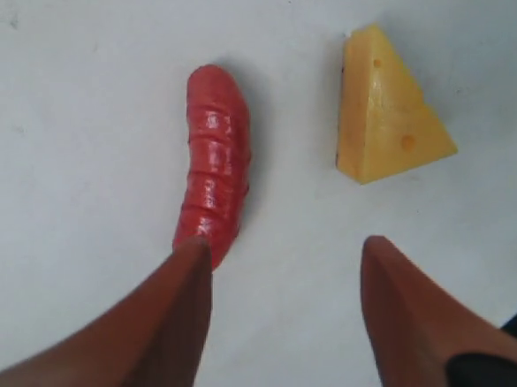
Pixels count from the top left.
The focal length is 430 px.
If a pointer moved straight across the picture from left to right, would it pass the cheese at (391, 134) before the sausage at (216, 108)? no
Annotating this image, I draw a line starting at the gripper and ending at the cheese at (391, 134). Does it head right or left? right
